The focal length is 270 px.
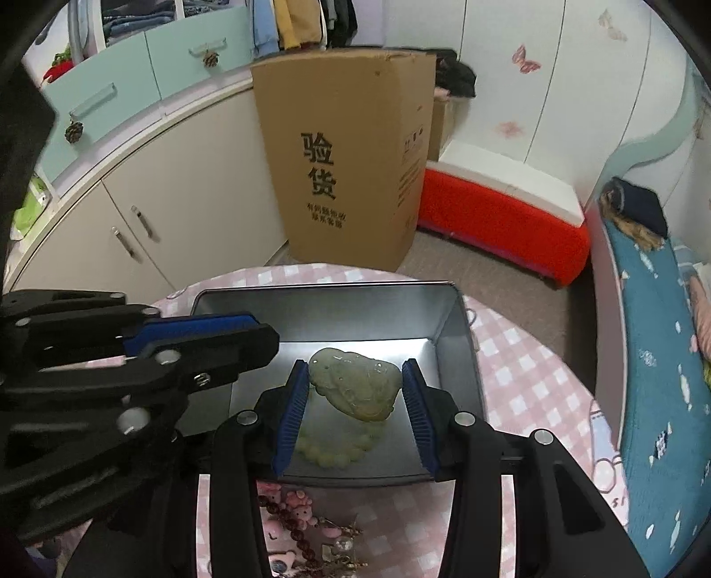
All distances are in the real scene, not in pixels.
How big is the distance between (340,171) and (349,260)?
0.37m

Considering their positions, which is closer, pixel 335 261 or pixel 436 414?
pixel 436 414

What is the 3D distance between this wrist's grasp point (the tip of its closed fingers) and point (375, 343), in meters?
0.06

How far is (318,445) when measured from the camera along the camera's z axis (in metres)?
0.15

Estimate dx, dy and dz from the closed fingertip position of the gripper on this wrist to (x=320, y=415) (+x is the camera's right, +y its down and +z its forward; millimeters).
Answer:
(-24, 37, 32)

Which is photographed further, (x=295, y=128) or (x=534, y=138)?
(x=534, y=138)

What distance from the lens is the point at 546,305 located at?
1.01 meters

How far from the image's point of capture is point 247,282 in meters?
0.23

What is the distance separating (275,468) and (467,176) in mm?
1109

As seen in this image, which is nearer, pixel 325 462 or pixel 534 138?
pixel 325 462

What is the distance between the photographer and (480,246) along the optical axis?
3.615ft

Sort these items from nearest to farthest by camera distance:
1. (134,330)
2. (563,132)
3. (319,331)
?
(134,330) < (319,331) < (563,132)

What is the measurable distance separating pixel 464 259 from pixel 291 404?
3.959 feet

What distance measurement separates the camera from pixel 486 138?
1.02 meters

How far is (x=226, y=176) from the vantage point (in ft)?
2.32

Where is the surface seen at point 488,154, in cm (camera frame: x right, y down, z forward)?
(58.9, -64.2, 101.0)

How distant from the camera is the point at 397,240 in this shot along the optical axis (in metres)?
0.95

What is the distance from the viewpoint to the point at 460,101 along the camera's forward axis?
0.93 meters

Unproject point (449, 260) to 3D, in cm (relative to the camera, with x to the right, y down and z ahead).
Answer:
(41.1, -16.6, 116.5)

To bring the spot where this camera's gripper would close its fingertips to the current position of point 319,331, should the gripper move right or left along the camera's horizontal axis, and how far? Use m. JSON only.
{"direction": "left", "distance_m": 0.026}

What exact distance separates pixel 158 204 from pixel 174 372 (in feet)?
2.33

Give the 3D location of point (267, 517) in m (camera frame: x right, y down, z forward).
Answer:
(-0.056, 0.136, 0.123)

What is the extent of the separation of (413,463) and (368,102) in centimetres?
65.6

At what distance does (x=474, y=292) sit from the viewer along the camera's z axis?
1071mm

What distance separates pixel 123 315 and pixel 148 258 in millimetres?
690

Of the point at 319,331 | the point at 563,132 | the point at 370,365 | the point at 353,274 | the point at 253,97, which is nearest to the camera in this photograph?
the point at 370,365

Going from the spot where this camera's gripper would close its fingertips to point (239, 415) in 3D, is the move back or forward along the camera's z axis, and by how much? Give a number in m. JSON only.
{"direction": "back", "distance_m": 0.054}
